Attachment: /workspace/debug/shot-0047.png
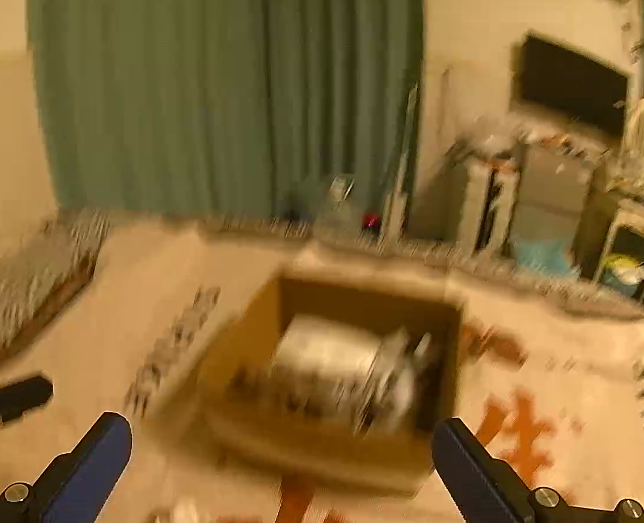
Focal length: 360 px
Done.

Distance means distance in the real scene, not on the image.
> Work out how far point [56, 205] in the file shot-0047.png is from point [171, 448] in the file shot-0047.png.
75.1 centimetres
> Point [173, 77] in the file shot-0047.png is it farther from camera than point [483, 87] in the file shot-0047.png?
no
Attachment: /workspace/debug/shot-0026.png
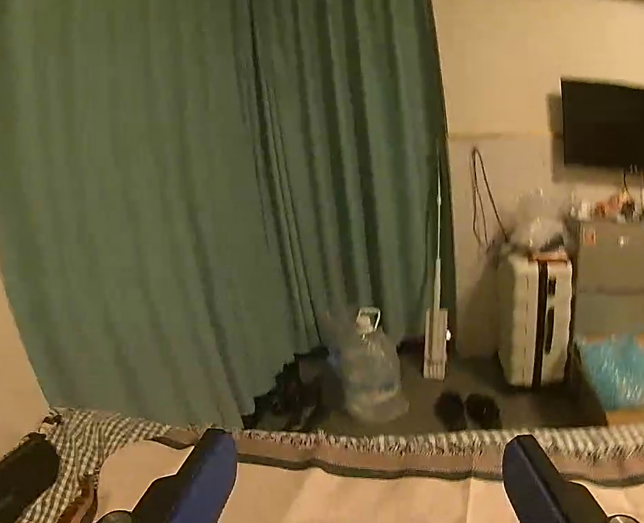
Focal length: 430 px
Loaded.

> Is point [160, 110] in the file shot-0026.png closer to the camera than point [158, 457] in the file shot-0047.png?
no
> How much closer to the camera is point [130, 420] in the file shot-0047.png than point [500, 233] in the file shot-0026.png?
159.6 centimetres
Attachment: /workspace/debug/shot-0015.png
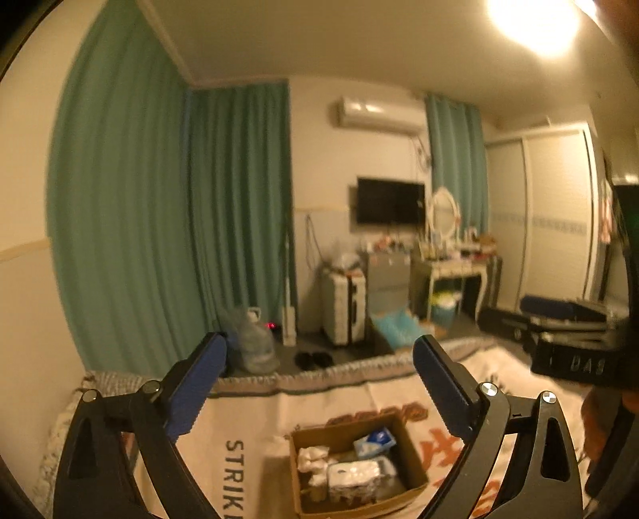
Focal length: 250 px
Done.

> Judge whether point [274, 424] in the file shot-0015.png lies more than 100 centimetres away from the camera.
no
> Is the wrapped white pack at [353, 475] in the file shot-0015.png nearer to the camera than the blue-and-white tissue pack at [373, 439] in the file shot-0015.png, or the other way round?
the wrapped white pack
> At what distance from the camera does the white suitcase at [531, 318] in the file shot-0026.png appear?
161.4 centimetres
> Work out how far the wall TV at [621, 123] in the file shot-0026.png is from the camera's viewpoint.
157.4 centimetres
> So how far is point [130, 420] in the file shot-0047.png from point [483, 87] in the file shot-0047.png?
215.1 centimetres
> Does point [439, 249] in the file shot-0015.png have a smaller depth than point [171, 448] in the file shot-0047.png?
no
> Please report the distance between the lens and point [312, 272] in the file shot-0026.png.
232.3 centimetres
